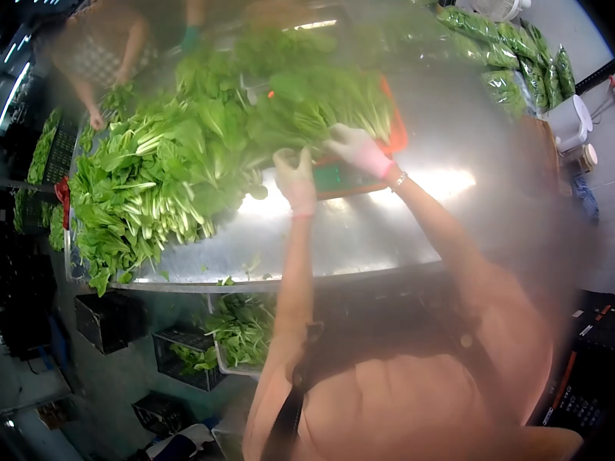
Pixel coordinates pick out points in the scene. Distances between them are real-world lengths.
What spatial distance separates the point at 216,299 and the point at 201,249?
1.985 ft

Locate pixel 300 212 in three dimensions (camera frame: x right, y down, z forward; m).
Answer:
(-0.013, -0.033, 0.426)

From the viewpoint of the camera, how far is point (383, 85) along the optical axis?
1.487 ft

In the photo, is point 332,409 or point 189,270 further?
point 189,270

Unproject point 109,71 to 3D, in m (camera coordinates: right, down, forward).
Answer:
(-0.852, -0.701, 0.575)

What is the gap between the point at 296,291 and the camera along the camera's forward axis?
0.414 metres

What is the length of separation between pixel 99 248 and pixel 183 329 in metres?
1.182

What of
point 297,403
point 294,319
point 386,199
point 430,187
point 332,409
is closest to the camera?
point 332,409

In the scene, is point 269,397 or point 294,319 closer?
point 269,397

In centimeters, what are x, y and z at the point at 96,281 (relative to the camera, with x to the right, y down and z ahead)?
(-79.7, 20.2, 61.6)

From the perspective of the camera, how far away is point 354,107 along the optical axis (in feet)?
1.420

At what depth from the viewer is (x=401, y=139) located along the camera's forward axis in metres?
0.477

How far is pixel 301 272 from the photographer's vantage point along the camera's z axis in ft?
1.393

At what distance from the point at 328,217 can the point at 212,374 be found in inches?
48.33

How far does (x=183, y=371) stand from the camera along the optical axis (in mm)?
1209

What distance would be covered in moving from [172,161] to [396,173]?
1.773 ft

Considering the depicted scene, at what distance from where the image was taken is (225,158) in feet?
1.895

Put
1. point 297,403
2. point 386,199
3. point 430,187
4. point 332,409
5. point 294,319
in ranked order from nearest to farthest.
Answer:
point 332,409, point 297,403, point 294,319, point 430,187, point 386,199

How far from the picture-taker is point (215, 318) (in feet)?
3.586

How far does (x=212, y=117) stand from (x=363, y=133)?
0.390 meters

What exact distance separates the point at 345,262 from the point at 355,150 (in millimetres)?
276

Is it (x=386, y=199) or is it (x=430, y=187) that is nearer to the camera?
(x=430, y=187)

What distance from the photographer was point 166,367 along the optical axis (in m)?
1.188
